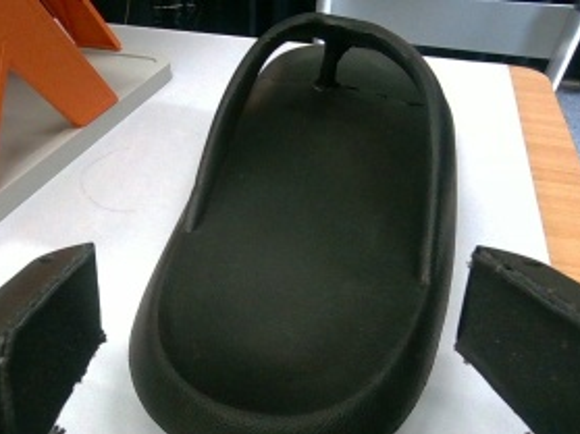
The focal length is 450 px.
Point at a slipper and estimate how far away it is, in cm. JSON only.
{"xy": [285, 337], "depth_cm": 13.1}
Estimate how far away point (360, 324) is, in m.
0.132
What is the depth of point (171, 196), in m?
0.217
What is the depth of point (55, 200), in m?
0.214
